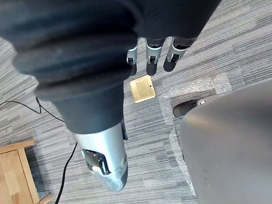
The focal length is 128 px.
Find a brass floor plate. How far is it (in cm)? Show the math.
Location: (141, 90)
Opposite edges: (138, 78), (145, 99)
Size in the image = √((145 - 138)² + (99 - 78)²) = 22 px
Physical size ≈ 10.9 cm
Depth = focal length × physical size / size in the image = 128 × 10.9 / 22 = 63.4 cm
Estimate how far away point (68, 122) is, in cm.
6.7
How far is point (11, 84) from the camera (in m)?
0.89
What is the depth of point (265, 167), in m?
0.07
